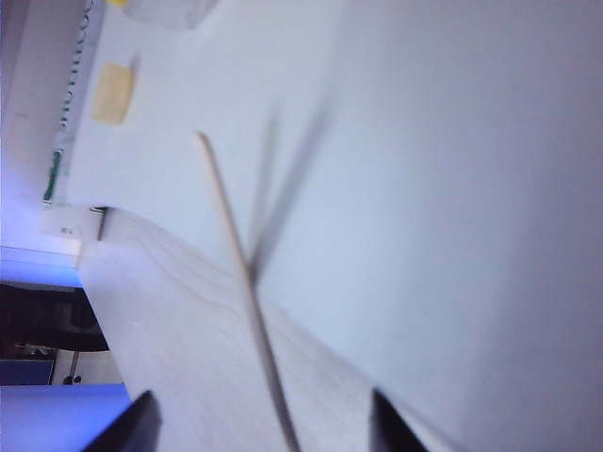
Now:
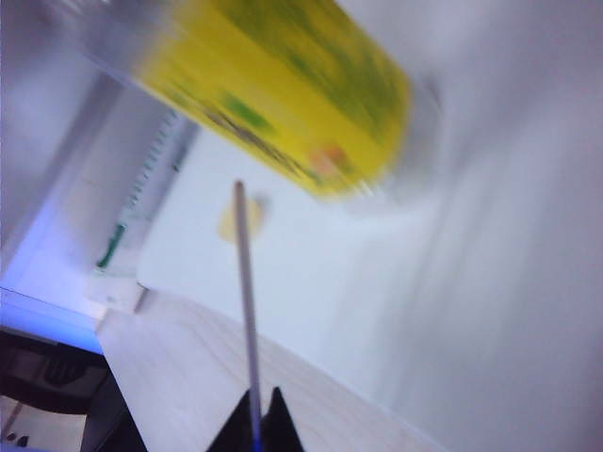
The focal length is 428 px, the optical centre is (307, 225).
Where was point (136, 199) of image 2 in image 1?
[65, 120]
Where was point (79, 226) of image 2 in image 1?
[25, 163]
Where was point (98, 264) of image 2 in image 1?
[44, 197]
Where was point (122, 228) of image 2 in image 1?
[58, 154]
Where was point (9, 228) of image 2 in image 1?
out of view
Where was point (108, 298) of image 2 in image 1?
[63, 230]
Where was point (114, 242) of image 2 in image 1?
[54, 171]
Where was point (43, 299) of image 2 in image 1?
[11, 244]
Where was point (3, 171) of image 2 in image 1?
out of view
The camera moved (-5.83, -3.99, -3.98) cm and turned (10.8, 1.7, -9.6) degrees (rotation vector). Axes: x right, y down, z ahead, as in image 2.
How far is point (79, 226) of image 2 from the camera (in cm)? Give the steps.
Same point in image 1: (25, 163)
Lens distortion: small
Without the rotation = (25, 163) rotated by (-10.8, -1.7, 9.6) degrees = (20, 196)
Disparity in x = 20 − 79 = -59 px
Pixels from centre = 20 − 307 = -287 px
Depth = (focal length × move right − pixels from centre × move ahead) ÷ disparity = (428 × (-5.83) − (-287) × (-3.98)) ÷ (-59) = (-2495.24 − 1142.26) ÷ (-59) = -3637.5 ÷ (-59) = 61.7 cm
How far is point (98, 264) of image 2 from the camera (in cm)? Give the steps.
Same point in image 1: (44, 197)
Lens distortion: small
Without the rotation = (44, 197) rotated by (-10.8, -1.7, 9.6) degrees = (29, 232)
Disparity in x = 29 − 98 = -69 px
Pixels from centre = 29 − 307 = -278 px
Depth = (focal length × move right − pixels from centre × move ahead) ÷ disparity = (428 × (-5.83) − (-278) × (-3.98)) ÷ (-69) = (-2495.24 − 1106.44) ÷ (-69) = -3601.68 ÷ (-69) = 52.2 cm
